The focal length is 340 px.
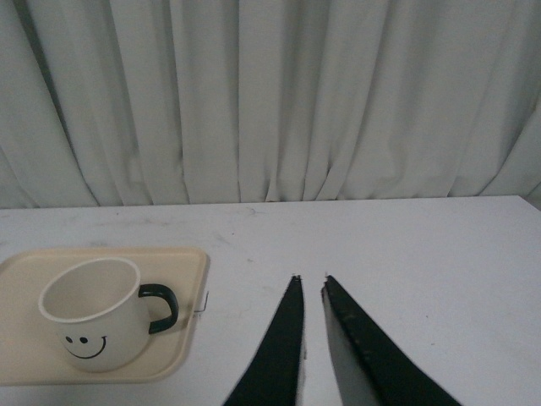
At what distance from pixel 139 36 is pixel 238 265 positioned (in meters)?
0.355

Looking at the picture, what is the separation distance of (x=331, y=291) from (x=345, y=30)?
18.47 inches

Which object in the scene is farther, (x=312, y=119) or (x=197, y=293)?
(x=312, y=119)

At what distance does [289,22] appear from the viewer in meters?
0.473

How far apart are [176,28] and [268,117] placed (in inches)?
7.12

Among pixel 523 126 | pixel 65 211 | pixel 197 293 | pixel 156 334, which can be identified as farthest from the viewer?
pixel 65 211

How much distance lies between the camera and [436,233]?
57.9 centimetres

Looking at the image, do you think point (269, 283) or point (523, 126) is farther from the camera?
point (523, 126)

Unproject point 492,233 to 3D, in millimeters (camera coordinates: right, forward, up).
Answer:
(383, 577, -45)

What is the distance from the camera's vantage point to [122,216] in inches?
24.89

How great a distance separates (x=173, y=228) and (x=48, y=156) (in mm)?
249

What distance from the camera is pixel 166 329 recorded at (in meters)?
0.387

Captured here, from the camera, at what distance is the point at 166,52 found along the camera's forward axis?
483 millimetres

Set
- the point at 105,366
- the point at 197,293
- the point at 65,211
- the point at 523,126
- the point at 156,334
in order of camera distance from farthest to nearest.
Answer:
the point at 65,211 → the point at 523,126 → the point at 197,293 → the point at 156,334 → the point at 105,366

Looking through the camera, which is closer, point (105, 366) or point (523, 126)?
point (105, 366)

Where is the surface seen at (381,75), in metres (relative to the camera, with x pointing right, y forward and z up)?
(0.172, 0.520, 0.204)

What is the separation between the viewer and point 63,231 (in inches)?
23.32

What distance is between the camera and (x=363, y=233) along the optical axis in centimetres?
57.9

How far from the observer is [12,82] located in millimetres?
502

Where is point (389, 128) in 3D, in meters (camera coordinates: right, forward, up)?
(0.203, 0.575, 0.134)

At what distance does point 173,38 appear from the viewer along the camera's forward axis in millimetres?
462

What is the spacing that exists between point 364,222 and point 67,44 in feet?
1.798

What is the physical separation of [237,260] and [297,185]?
0.201 metres
